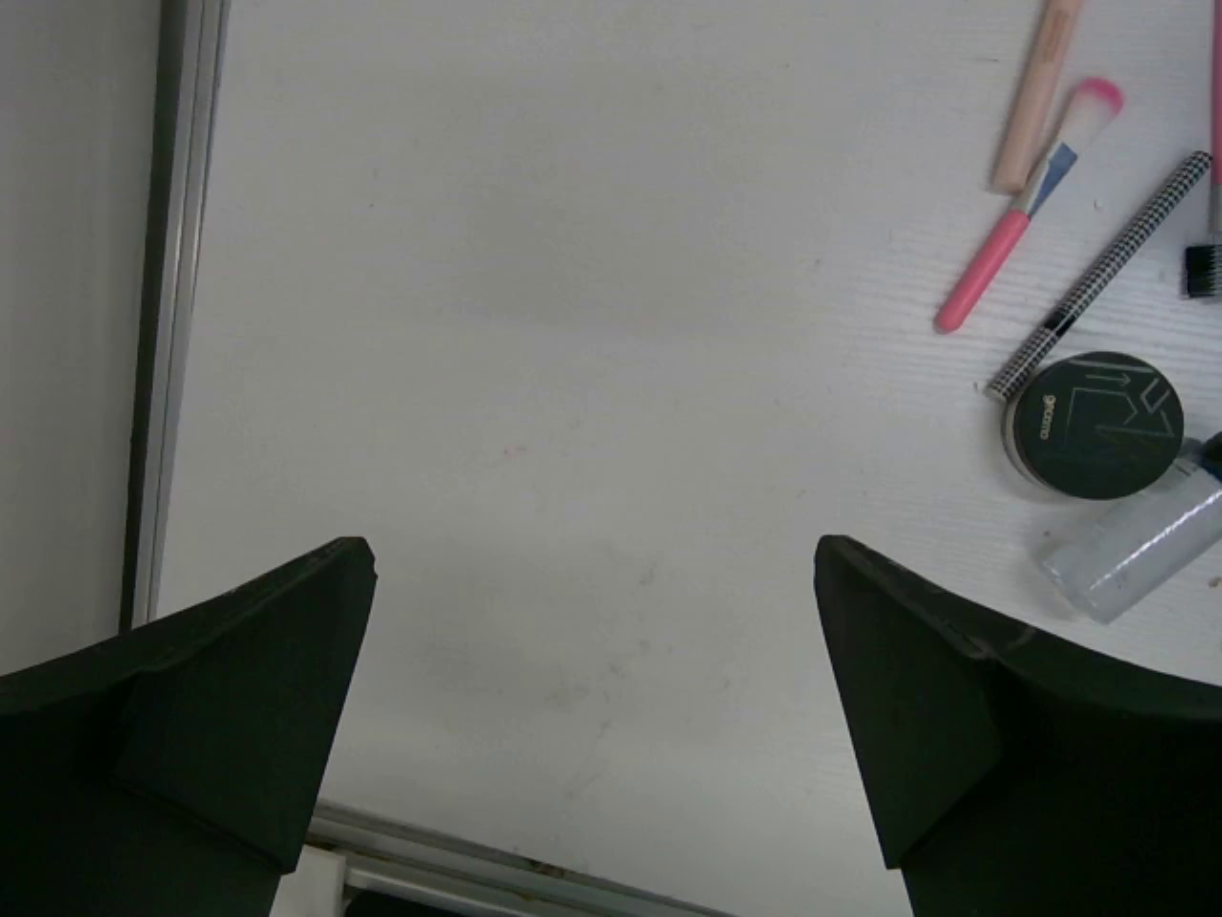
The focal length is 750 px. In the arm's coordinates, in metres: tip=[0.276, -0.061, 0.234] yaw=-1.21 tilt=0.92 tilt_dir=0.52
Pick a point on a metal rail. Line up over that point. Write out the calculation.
Metal rail: at (172, 287)
Spot straight below the gripper: (694, 507)
Offset right in the picture ≈ -0.306 m
Offset up in the picture ≈ 0.128 m
Picture right, in the arm's axes = (cos(yaw), sin(yaw)) = (cos(-1.21), sin(-1.21)) = (0.353, -0.936)
Picture up, in the arm's axes = (-sin(yaw), cos(yaw)) = (0.936, 0.353)
Move = offset right * picture right + offset up * picture up = -0.306 * (0.353, -0.936) + 0.128 * (0.936, 0.353) = (0.012, 0.332) m
Target = tip + move = (0.276, -0.061) + (0.012, 0.332) = (0.288, 0.271) m
Length of the move = sqrt(0.012^2 + 0.332^2) = 0.332 m
Lined up to begin with (within 0.02 m)? 0.332 >= 0.02, so no
